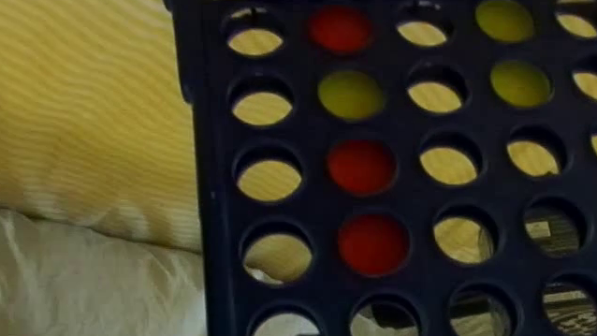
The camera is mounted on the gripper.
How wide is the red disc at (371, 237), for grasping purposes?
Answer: About 2.5 centimetres across.
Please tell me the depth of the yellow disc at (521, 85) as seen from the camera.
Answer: 27.0 centimetres.
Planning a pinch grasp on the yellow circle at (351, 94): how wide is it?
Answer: That'd be about 2.5 centimetres.
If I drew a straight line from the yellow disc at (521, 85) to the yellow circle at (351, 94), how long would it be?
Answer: Close to 6.7 centimetres.
